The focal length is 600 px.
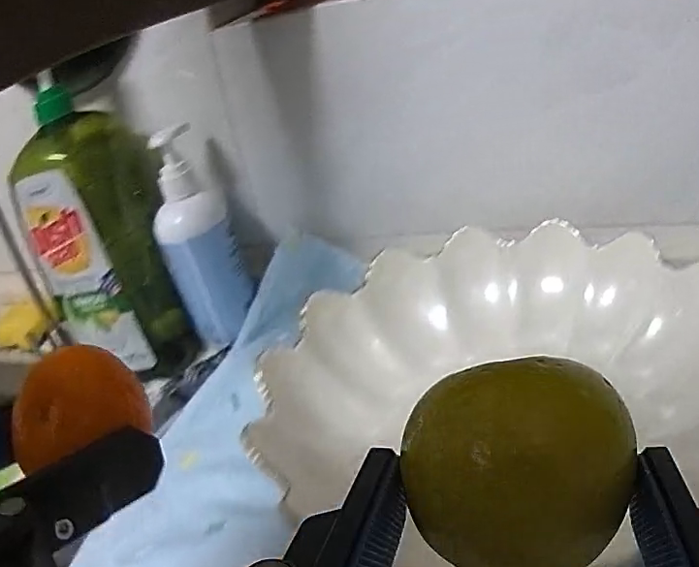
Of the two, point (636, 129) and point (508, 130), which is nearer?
point (636, 129)

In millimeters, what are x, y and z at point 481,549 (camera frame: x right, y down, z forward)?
(22, 48, 99)

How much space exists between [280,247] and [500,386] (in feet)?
1.307

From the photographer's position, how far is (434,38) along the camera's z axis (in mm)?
375

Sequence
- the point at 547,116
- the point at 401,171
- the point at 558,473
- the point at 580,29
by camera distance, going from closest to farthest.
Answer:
1. the point at 558,473
2. the point at 580,29
3. the point at 547,116
4. the point at 401,171

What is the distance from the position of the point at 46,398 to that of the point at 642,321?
334 millimetres

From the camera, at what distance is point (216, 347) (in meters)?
0.496

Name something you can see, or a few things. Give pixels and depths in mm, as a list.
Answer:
- yellow-green citrus [519, 468]: 95 mm

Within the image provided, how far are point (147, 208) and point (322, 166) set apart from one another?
144 mm

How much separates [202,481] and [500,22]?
0.353 m

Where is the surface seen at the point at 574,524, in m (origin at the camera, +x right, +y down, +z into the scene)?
(0.037, 0.042, 0.092)

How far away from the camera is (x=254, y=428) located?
0.306 metres

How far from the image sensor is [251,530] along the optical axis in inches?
12.79

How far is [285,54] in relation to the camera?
41.6 cm

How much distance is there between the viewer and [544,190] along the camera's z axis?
16.05 inches

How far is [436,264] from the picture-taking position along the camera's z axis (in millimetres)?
423

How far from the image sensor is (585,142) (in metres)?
0.377

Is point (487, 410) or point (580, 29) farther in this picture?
point (580, 29)
